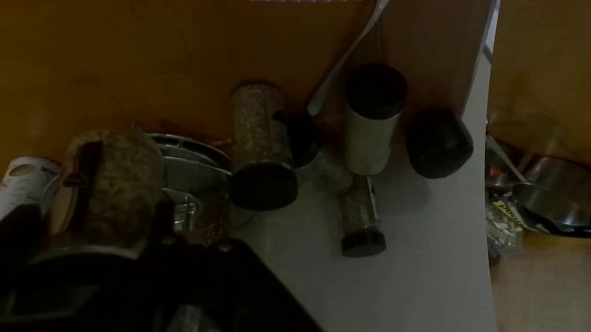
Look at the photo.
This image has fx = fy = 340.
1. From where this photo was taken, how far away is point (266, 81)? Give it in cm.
Roughly 18 cm from the viewpoint.
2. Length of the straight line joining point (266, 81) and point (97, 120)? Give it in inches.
Approximately 4 in.
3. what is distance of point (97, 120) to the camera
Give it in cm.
Approximately 19 cm.
